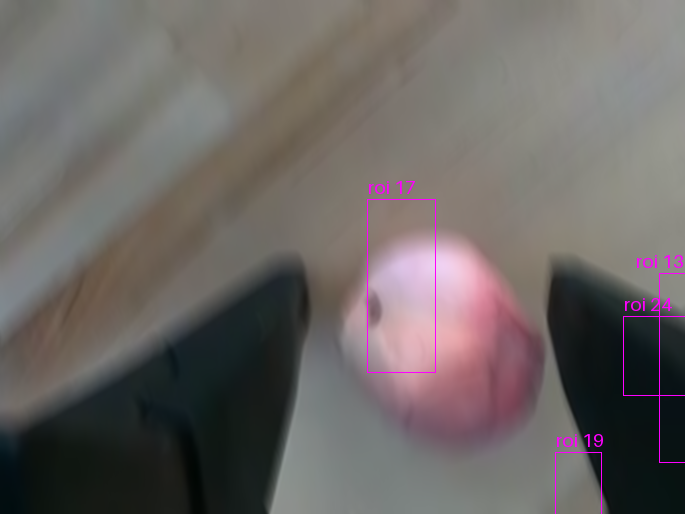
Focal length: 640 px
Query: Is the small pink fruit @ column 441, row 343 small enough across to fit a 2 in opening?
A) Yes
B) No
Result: A
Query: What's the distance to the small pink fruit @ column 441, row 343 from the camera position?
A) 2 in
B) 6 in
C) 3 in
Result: C
